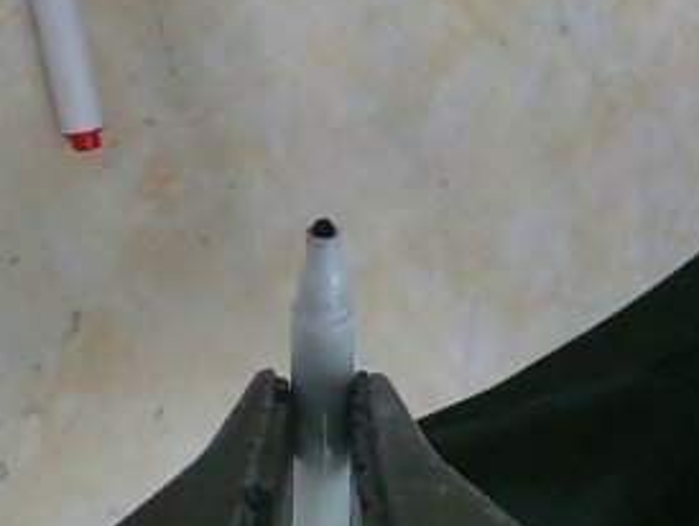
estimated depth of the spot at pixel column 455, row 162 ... 32 centimetres
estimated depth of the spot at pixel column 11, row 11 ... 22 centimetres
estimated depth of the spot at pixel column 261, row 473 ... 10 centimetres
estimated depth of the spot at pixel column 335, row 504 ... 15 centimetres
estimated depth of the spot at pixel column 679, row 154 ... 41 centimetres
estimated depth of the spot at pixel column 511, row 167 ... 34 centimetres
